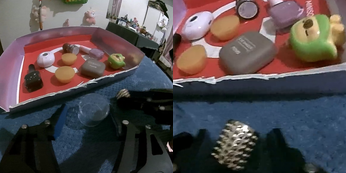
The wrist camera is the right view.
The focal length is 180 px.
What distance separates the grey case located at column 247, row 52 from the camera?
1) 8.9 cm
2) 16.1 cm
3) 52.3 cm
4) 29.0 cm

2) 16.1 cm

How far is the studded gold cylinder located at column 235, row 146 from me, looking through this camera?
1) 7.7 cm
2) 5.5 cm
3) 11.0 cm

3) 11.0 cm

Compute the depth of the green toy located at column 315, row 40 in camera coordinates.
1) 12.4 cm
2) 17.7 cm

1) 12.4 cm

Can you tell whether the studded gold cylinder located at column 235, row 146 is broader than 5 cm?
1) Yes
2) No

2) No

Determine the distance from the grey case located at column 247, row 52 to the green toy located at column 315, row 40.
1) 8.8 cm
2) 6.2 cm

2) 6.2 cm

